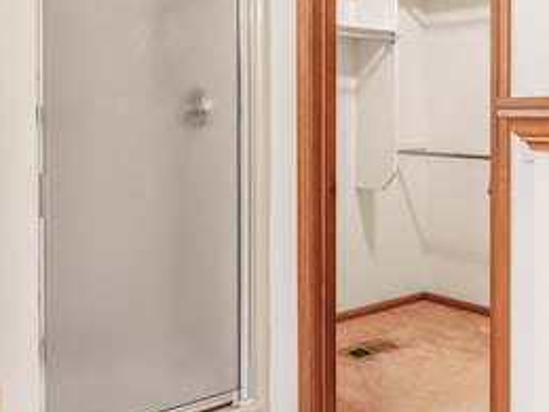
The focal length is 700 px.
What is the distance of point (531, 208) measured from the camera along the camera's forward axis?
5.81 ft

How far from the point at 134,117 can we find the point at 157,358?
2.66 ft

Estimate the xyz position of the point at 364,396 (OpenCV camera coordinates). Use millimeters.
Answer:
(383, 787, 3090)

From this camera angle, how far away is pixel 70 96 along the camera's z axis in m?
2.14

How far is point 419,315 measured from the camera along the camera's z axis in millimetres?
4241

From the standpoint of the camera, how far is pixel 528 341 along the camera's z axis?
6.00 ft

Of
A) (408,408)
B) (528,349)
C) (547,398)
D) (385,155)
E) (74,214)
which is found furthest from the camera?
(385,155)

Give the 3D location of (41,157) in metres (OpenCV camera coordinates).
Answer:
(-0.68, -0.15, 2.07)

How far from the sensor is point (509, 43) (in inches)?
70.0

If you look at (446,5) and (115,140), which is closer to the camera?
(115,140)

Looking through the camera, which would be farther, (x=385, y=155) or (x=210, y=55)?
(x=385, y=155)

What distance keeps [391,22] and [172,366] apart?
235cm

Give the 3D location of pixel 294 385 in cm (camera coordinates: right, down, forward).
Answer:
(7, 62, 259)

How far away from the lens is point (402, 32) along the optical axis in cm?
427

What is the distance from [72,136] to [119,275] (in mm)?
480

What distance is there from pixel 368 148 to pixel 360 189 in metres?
0.25

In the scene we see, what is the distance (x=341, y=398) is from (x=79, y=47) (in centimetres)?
183

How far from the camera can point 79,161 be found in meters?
2.19

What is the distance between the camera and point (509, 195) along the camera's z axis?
6.00ft

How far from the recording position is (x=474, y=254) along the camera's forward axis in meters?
4.23

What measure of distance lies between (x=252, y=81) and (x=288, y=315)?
86cm

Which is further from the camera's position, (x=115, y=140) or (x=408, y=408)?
(x=408, y=408)

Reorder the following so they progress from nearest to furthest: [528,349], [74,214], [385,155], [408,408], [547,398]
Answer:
[547,398] < [528,349] < [74,214] < [408,408] < [385,155]
